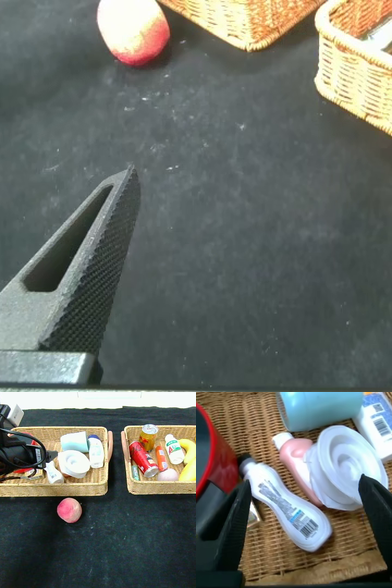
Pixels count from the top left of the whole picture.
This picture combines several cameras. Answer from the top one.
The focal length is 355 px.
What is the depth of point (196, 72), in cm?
37.5
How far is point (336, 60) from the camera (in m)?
0.284
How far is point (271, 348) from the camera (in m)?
0.227
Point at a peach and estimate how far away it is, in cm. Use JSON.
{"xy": [133, 29], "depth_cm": 35.3}
